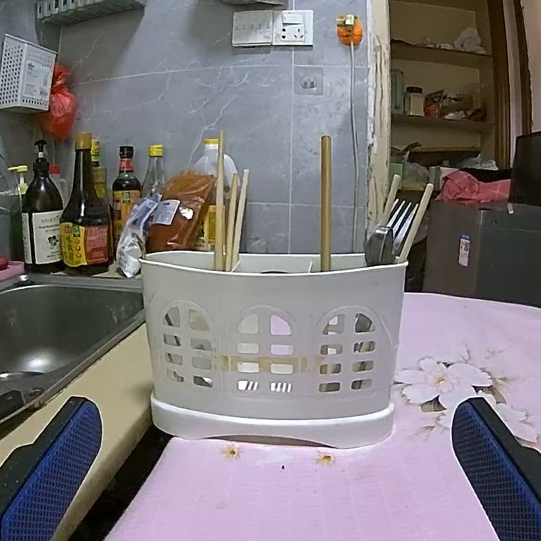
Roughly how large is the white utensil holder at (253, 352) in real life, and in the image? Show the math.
Real span ≈ 17.4 cm
Edge pixels: (150, 347), (396, 351)
Apparent span = √((396 − 150)² + (351 − 347)²) = 246 px
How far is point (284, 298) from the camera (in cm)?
26.1
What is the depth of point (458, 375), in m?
0.380
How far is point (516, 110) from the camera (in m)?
1.752
